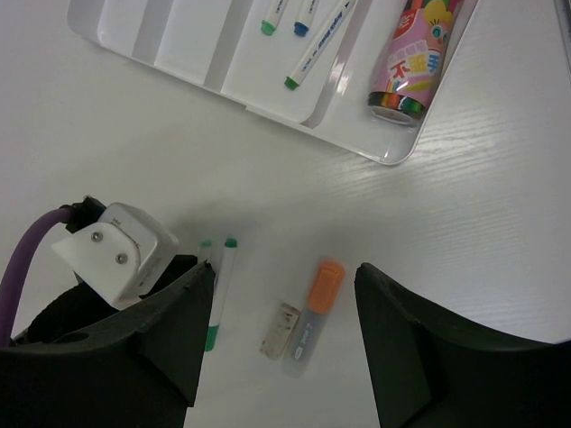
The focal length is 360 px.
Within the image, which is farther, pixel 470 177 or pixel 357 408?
pixel 357 408

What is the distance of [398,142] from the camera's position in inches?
11.50

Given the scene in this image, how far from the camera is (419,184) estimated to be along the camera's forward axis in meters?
0.294

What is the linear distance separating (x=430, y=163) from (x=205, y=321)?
232 millimetres

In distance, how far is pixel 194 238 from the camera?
36.2 cm

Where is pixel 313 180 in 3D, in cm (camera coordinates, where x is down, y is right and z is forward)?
(-3.0, 2.5, 32.0)

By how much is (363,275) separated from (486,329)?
0.180 feet

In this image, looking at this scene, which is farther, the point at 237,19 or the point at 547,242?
the point at 237,19

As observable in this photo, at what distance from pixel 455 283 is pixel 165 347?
268mm

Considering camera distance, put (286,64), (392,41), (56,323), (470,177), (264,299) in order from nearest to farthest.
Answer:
1. (56,323)
2. (392,41)
3. (470,177)
4. (286,64)
5. (264,299)

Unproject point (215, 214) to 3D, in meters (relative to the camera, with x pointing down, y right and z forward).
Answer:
(0.000, -0.069, 0.352)

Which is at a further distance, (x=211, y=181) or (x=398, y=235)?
(x=211, y=181)

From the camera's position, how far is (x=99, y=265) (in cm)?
18.8

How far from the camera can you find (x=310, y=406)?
1.125ft

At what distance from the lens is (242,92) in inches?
12.91

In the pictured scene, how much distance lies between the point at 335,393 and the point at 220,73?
0.320 metres

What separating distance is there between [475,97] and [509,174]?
0.215ft

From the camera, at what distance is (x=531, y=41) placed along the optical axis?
0.261 m

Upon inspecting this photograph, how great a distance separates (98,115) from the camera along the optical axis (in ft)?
1.252

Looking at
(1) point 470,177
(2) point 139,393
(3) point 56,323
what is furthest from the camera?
(1) point 470,177

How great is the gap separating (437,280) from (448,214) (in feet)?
0.188

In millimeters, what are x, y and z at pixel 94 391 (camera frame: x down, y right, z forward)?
(29, -31, 58)

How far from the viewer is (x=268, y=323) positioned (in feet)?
1.138
